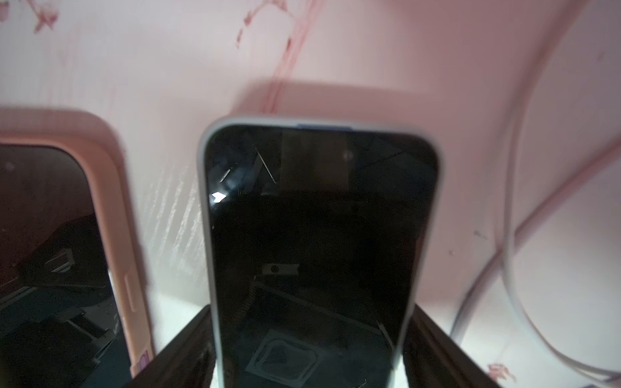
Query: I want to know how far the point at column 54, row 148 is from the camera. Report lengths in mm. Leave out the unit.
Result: 72
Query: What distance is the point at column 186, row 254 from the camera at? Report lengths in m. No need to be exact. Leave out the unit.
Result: 0.10
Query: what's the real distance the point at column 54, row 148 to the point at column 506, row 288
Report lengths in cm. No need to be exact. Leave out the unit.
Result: 18
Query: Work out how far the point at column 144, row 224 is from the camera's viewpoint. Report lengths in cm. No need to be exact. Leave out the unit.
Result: 9
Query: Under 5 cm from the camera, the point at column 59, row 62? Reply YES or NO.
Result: NO.
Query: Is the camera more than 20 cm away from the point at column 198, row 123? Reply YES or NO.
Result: NO.
